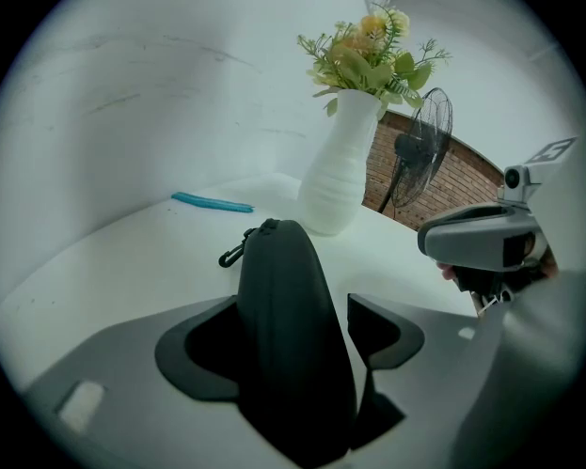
How far into the scene is the spot at <184, 178>, counting from the camera in cm? Digits only.
22.5
For this image, is the flower vase at <340, 171> less than 10 cm away from the camera? Write 1 for yes and 0 for no.
0
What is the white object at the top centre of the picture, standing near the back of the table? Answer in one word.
Vase
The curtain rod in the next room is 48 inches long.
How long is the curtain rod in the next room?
48 inches
Find which of the spot at <381, 276> and the spot at <340, 297> lies farther from the camera.
spot at <381, 276>
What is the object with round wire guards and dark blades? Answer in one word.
Fan
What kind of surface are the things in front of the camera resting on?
They are resting on a smooth white tabletop against a white wall.
